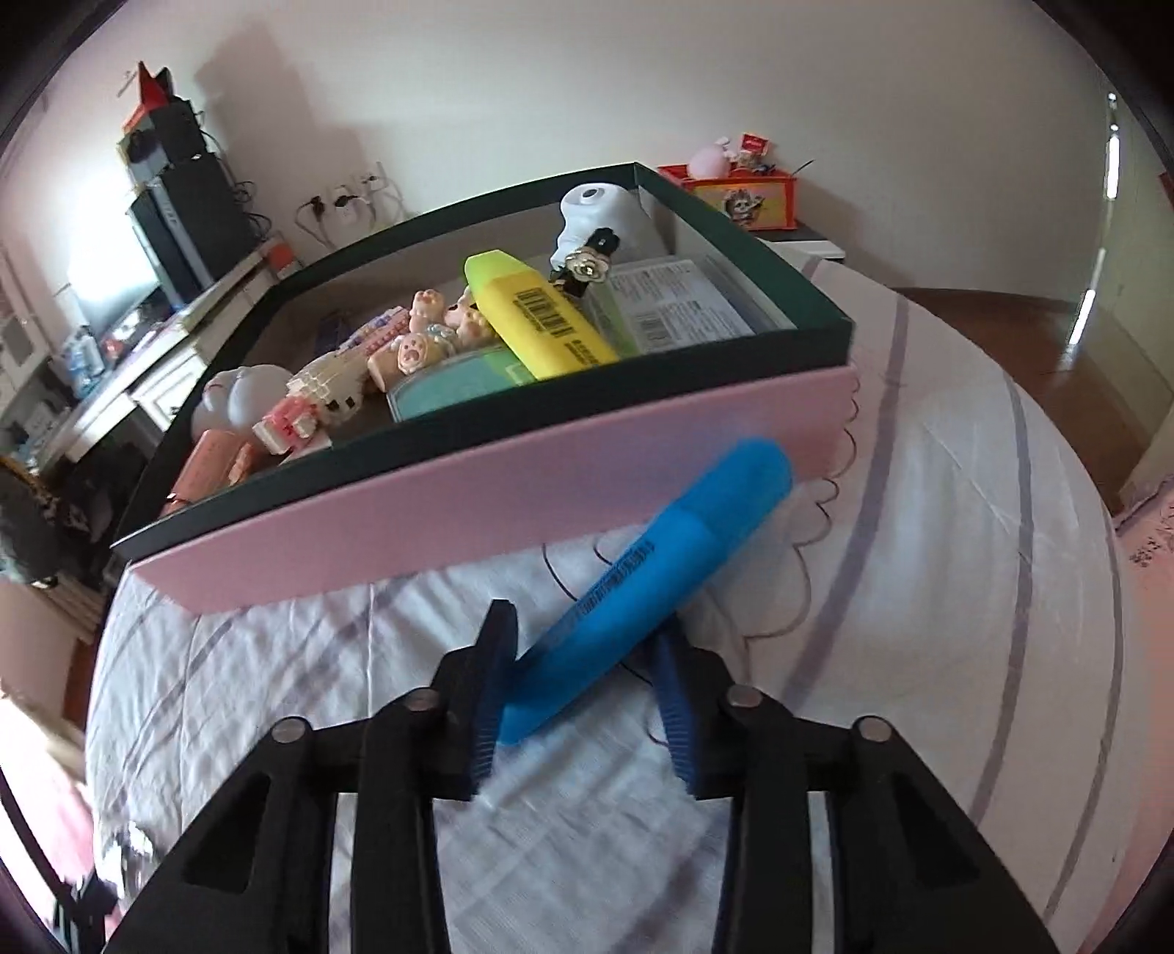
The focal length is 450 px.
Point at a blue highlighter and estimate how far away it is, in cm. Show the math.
Pixel: (698, 531)
Edge pixels: (611, 566), (662, 619)
Size in the image = √((662 − 611)² + (619 − 566)²) = 74 px
True size ≈ 1.7 cm
Distance from the camera = focal length × true size ÷ size in the image = 450 × 1.7 ÷ 74 = 10.3 cm
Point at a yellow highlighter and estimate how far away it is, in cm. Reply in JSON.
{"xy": [544, 329], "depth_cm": 12.8}
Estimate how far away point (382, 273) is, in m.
0.266
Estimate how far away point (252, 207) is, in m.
0.848
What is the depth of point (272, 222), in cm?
91.0
